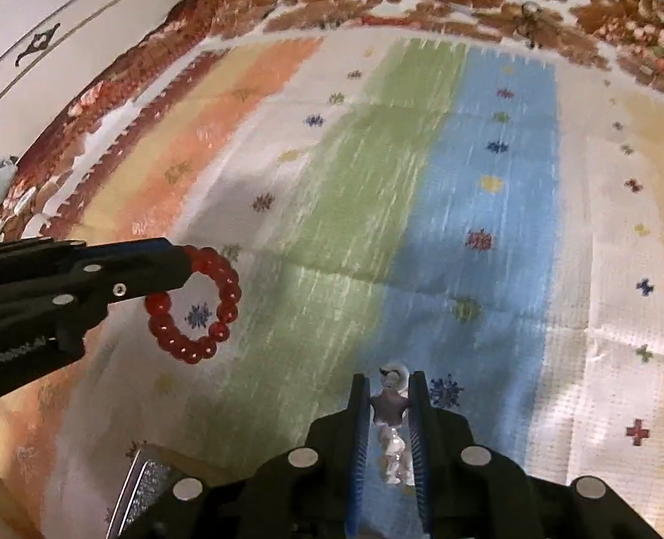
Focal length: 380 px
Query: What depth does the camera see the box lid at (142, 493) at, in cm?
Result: The depth is 16 cm.
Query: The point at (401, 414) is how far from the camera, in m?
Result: 0.11 m from the camera.
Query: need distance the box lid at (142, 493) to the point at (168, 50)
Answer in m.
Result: Looks like 0.81 m.
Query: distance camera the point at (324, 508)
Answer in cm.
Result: Around 7 cm.
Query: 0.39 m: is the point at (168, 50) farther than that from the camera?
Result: yes
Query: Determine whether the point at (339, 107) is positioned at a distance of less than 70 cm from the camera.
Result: yes
